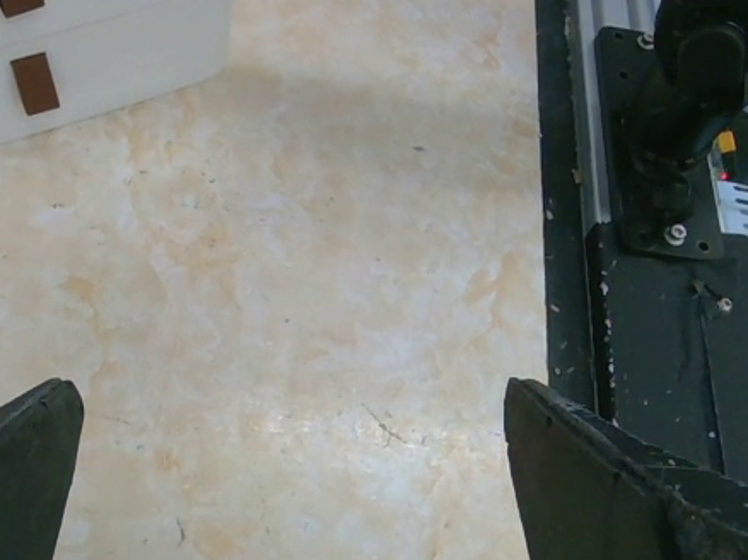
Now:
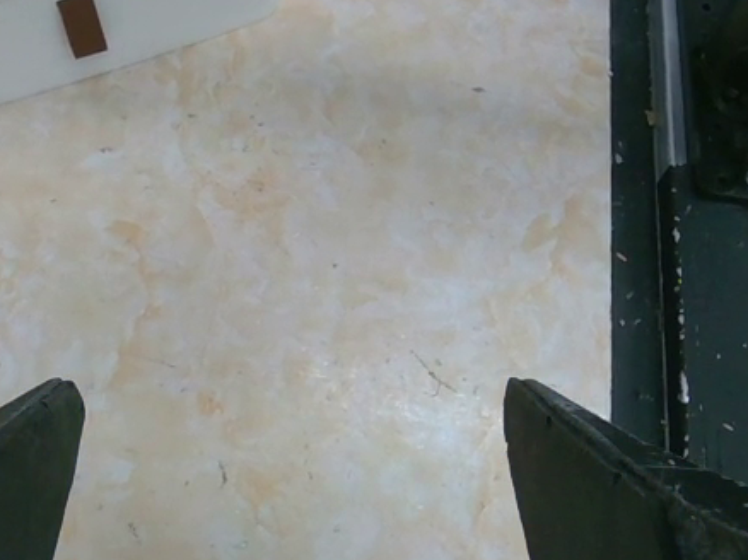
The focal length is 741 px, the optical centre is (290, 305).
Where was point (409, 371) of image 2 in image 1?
[360, 423]
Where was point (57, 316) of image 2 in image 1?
[10, 375]
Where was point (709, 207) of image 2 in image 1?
[632, 262]
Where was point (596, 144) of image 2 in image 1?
[529, 201]
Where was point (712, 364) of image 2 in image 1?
[640, 410]
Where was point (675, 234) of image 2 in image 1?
[603, 288]
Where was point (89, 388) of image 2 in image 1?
hidden
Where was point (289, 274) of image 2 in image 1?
[242, 329]
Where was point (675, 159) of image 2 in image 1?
[601, 217]
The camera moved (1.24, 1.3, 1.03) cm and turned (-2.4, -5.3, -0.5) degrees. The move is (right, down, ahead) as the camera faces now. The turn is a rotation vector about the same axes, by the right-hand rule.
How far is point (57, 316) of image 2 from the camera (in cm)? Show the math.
Same point in image 1: (10, 375)
Lens distortion: small
Without the rotation = (10, 375) rotated by (2.4, 5.3, 0.5) degrees = (86, 340)
Disparity in x = 86 - 57 = 29 px
Pixels from centre = 86 - 290 = -204 px
Depth = (focal length · move right - pixels from centre · move ahead) / disparity = (741 · 1.24 - (-204) · 1.03) / 29 = (918.84 - (-210.12)) / 29 = 1128.96 / 29 = 38.9 cm
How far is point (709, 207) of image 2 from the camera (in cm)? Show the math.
Same point in image 1: (632, 262)
Lens distortion: small
Without the rotation = (632, 262) rotated by (2.4, 5.3, 0.5) degrees = (721, 231)
Disparity in y = 231 - 207 = 24 px
Pixels from centre = 231 - 305 = -74 px
Depth = (focal length · move down - pixels from centre · move ahead) / disparity = (741 · 1.3 - (-74) · 1.03) / 24 = (963.3 - (-76.22)) / 24 = 1039.52 / 24 = 43.3 cm
